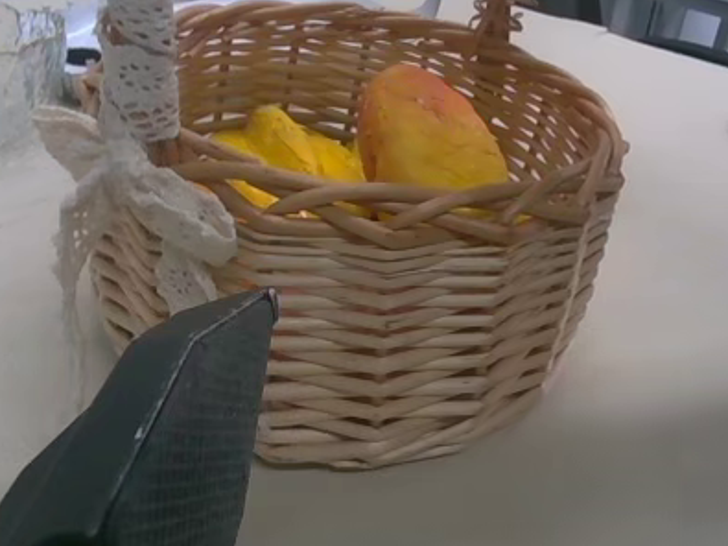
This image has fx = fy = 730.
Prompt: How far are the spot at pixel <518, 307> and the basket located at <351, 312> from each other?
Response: 53 mm

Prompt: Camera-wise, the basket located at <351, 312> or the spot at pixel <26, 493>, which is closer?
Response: the spot at pixel <26, 493>

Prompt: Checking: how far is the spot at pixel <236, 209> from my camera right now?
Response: 190 mm

